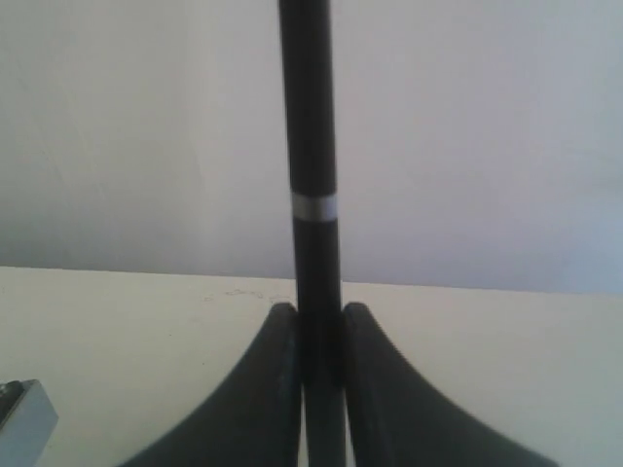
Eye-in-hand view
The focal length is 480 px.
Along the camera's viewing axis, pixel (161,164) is 58.3 cm out.
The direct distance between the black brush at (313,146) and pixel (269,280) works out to 46.2 cm.
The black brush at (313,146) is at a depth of 9.2 cm.
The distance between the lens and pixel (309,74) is 8.7 cm.
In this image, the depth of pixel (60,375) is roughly 43.9 cm.
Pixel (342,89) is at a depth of 48.9 cm.
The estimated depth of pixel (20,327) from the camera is 50.7 cm.
